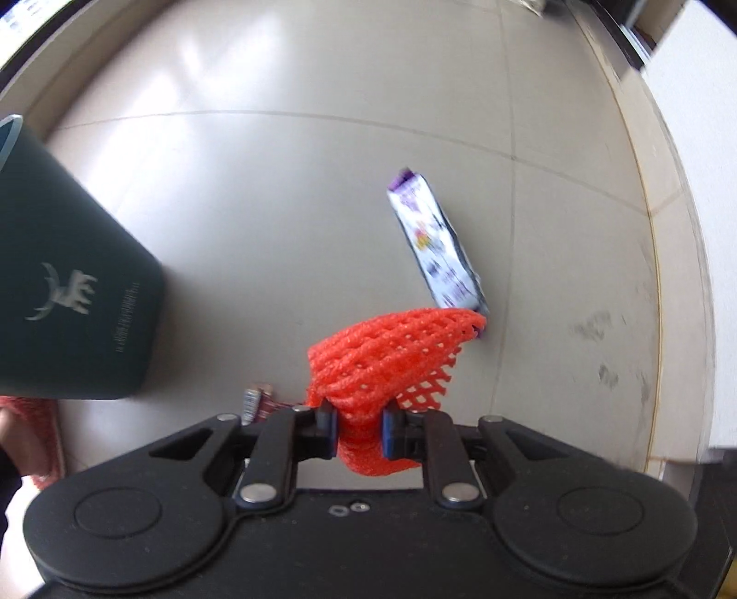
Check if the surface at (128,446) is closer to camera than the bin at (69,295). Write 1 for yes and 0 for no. 0
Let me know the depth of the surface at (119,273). About 26.7 centimetres
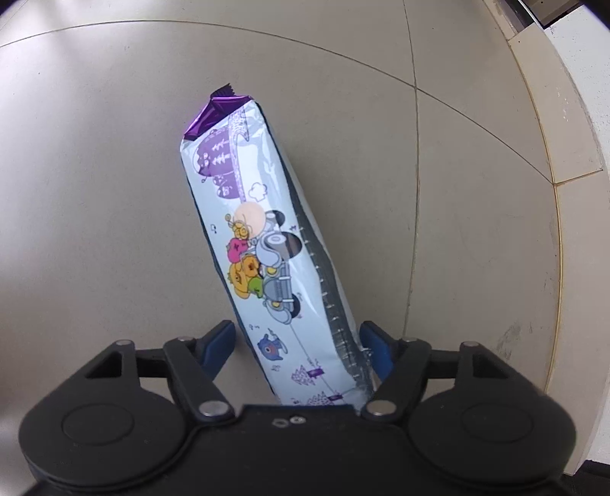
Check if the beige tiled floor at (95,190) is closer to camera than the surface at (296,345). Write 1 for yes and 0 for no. 0
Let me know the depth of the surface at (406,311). About 16.9 centimetres
